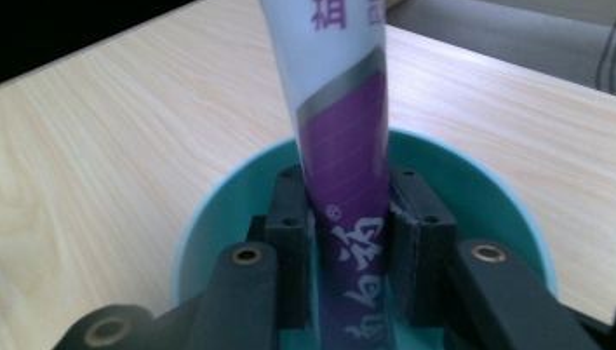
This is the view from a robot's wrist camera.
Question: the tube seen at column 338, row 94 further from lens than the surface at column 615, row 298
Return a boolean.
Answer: False

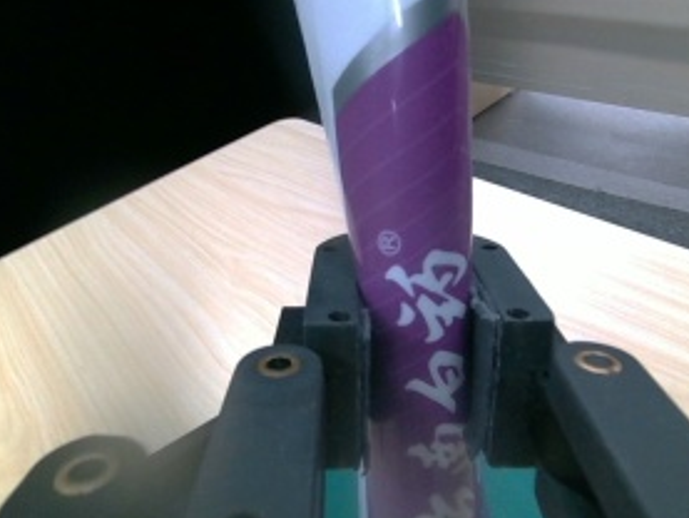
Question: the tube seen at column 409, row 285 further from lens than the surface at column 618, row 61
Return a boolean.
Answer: False

